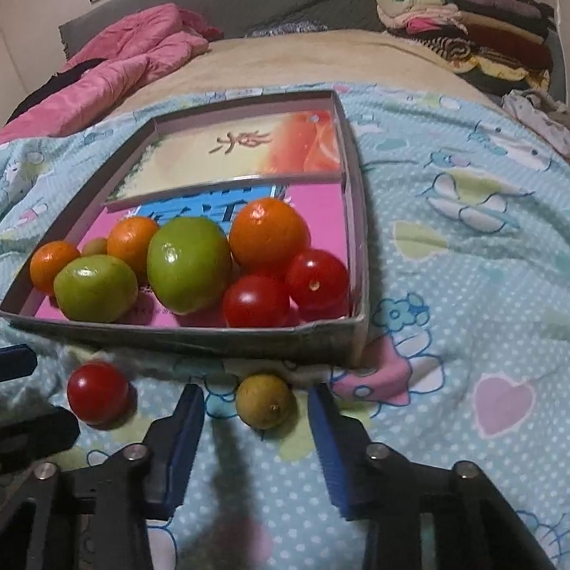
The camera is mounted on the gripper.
- What does the yellow-brown fruit at (265, 401) measure across?
1. 12 millimeters 2. 5 millimeters 3. 25 millimeters
- 3.
- Length of the straight line joining the bed cover at (489, 322) and the yellow-brown fruit at (265, 401)?
1. 60 millimeters 2. 116 millimeters 3. 227 millimeters
- 2.
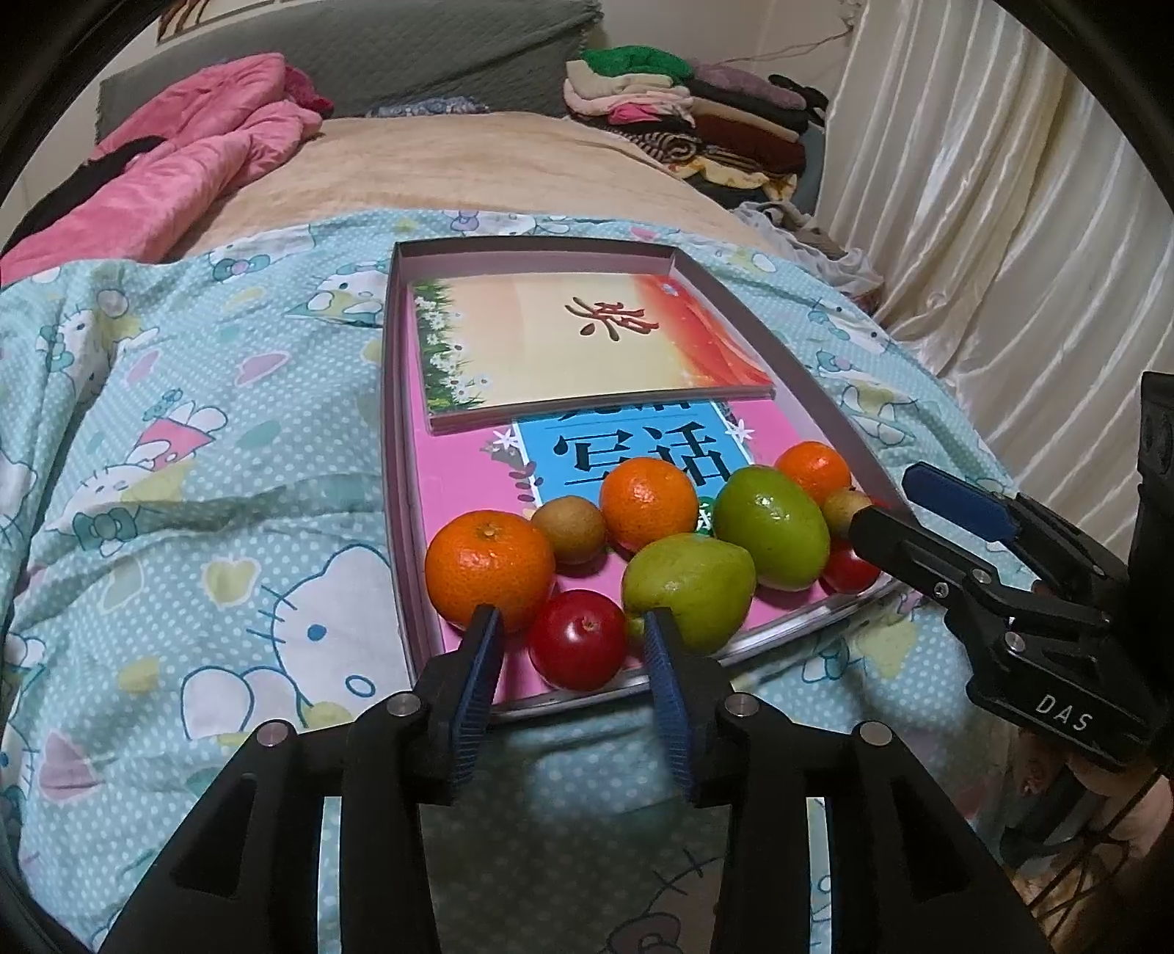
- What does the small glossy red tomato at (578, 641) measure across?
1. 29 millimeters 2. 18 millimeters 3. 48 millimeters
- 1.
- Length of the straight line joining the cream-and-orange booklet at (588, 346) and the pink book cover at (470, 470)?
1. 169 millimeters 2. 64 millimeters 3. 104 millimeters 4. 275 millimeters
- 3.
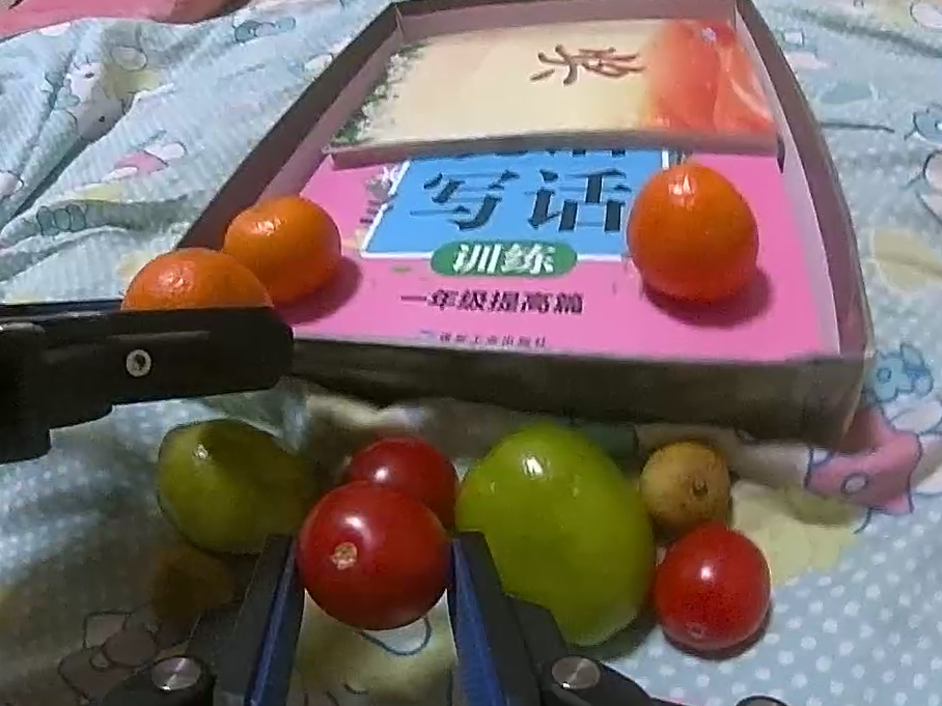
- What does the cherry tomato at (373, 555) measure across?
1. 28 millimeters 2. 44 millimeters 3. 70 millimeters
- 1.
